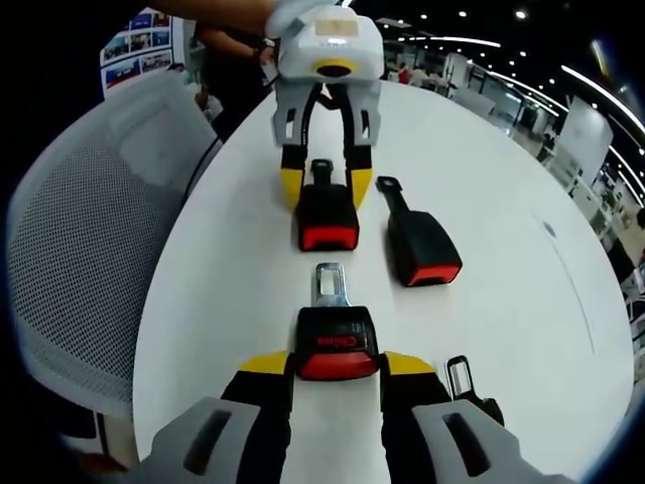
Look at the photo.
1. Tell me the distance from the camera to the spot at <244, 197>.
About 23.5 centimeters.
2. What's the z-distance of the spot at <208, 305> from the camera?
About 15.2 centimeters.
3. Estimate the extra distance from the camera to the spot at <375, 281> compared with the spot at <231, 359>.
About 4.7 centimeters.
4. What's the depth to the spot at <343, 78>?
About 12.7 centimeters.
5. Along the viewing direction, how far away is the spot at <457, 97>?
About 108.2 centimeters.
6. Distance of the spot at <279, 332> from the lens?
About 14.6 centimeters.
